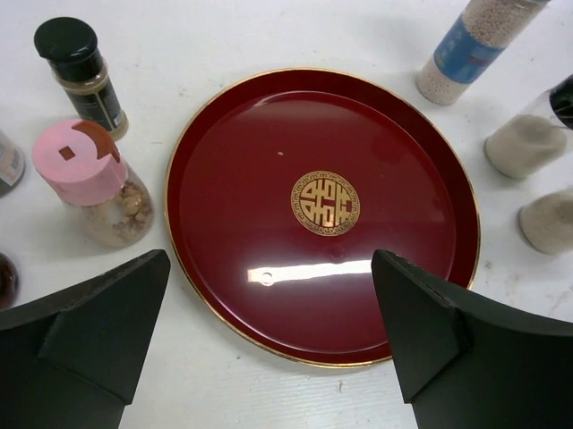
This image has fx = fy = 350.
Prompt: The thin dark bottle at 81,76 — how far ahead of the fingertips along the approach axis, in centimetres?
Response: 17 centimetres

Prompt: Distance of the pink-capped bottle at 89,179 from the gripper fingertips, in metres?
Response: 0.13 metres

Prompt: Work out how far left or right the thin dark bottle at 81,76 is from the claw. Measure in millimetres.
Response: Left: 145 millimetres

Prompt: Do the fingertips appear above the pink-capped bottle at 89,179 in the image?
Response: No

